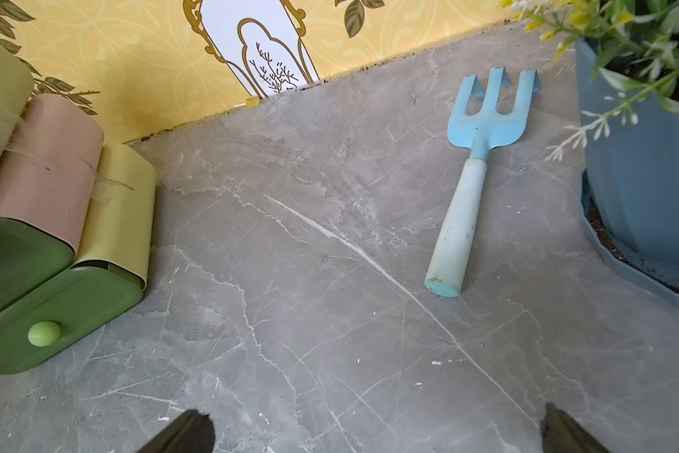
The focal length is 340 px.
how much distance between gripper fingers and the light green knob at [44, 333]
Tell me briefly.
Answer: roughly 0.420 meters
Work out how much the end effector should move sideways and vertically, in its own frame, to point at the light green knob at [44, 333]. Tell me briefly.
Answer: You'd move 0.333 meters to the left and 0.154 meters down.
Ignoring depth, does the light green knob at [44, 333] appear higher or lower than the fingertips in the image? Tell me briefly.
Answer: In the image, the light green knob at [44, 333] appears higher than the fingertips.
